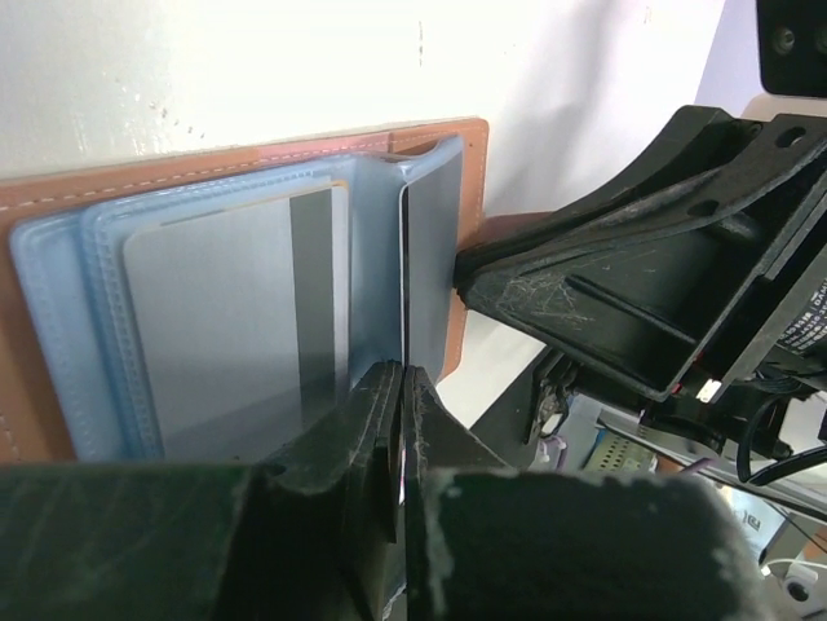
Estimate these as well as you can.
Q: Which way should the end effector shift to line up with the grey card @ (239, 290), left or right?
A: left
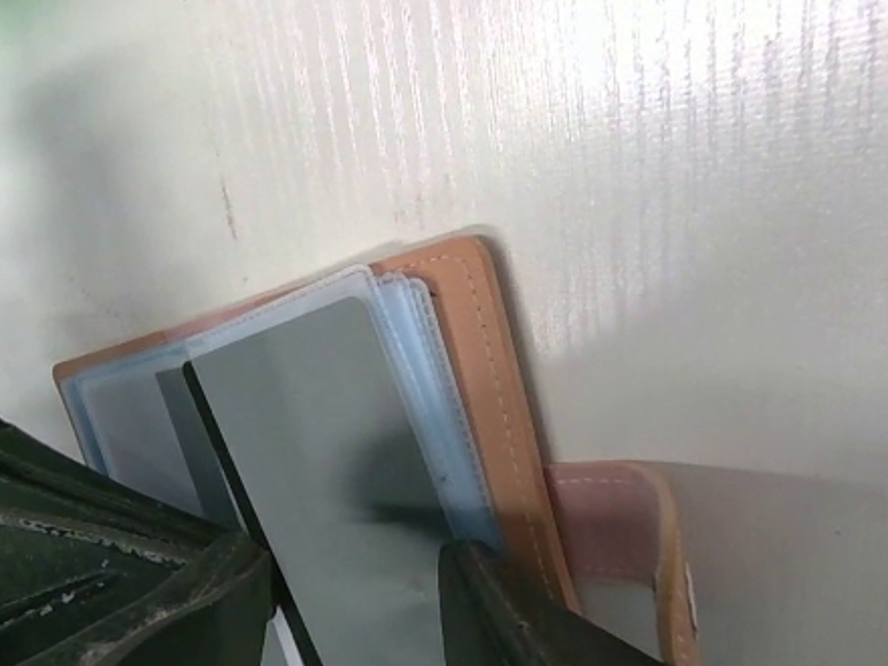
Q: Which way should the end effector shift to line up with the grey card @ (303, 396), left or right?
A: left
